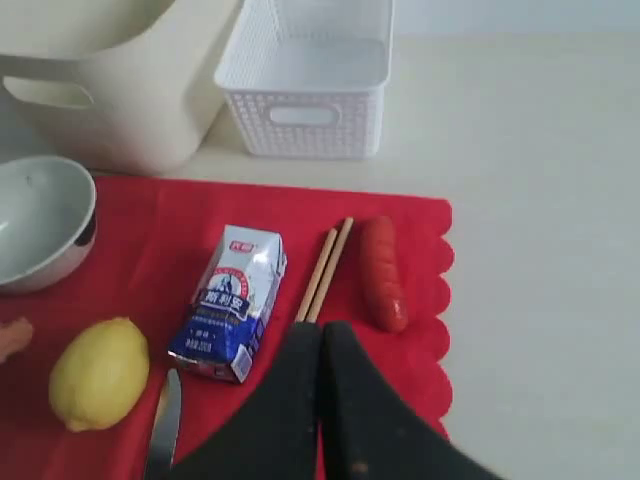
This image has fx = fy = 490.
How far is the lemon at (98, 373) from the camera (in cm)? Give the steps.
True size ≈ 5.6 cm
Edge pixels: (69, 344), (132, 407)
Size in the image = √((132 - 69)² + (407 - 344)²) = 89 px
Distance = focal length × true size / size in the image = 490 × 5.6 / 89 = 30.8 cm
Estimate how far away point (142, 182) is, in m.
0.449
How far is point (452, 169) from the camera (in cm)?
44.6
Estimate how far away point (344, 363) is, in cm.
9.4
